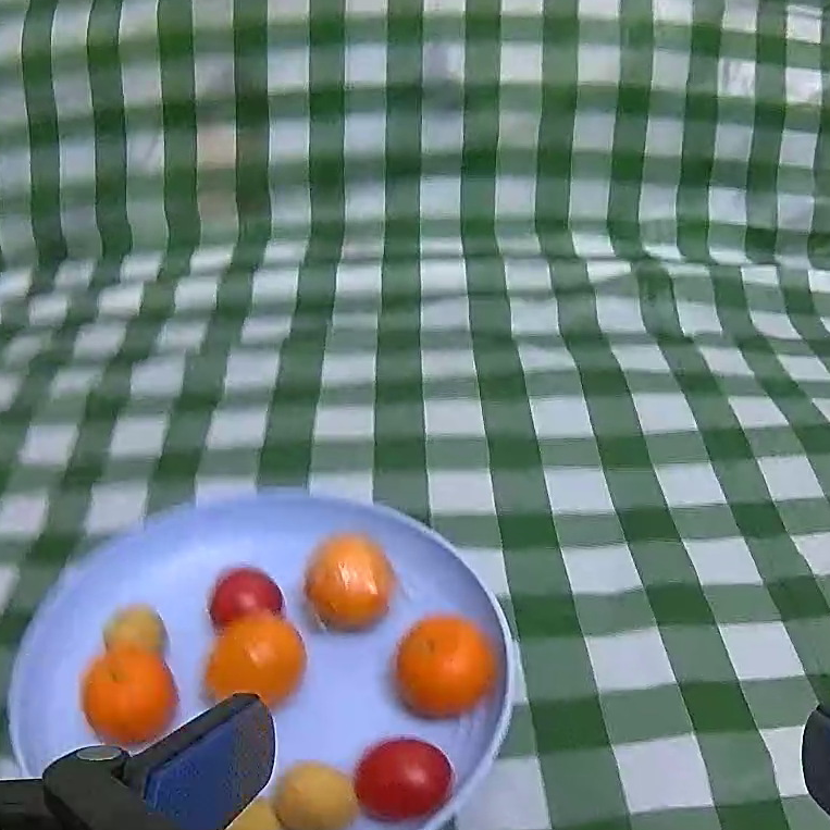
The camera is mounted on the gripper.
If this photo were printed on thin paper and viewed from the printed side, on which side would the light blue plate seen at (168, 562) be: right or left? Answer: left
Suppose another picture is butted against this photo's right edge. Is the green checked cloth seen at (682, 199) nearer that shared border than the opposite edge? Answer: yes
